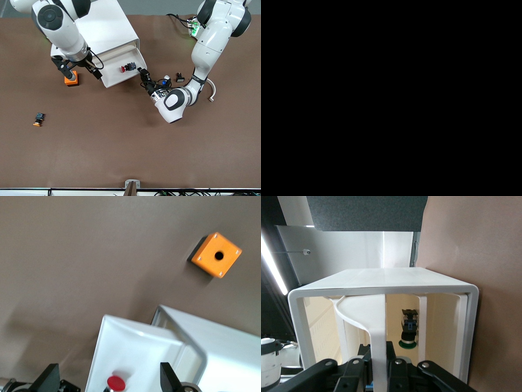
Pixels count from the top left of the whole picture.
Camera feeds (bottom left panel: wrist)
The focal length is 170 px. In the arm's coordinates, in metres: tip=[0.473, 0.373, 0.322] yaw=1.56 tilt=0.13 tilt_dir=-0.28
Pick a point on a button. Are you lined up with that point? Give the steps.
Button: pixel (116, 383)
Where the gripper would land: (119, 296)
Error right in the image ≈ -0.003 m
Error up in the image ≈ -0.139 m
Image right, in the arm's axes = (cos(yaw), sin(yaw)) = (cos(1.56), sin(1.56)) = (0.011, 1.000)
Image up, in the arm's axes = (-sin(yaw), cos(yaw)) = (-1.000, 0.011)
Move = error right * image right + error up * image up = -0.003 * (0.011, 1.000) + (-0.139) * (-1.000, 0.011) = (0.139, -0.005) m
New position = tip + move = (0.473, 0.373) + (0.139, -0.005) = (0.612, 0.368) m
Length of the move = sqrt(0.139^2 + (-0.005)^2) = 0.139 m
Lined up (within 0.02 m)? 0.139 >= 0.02, so no
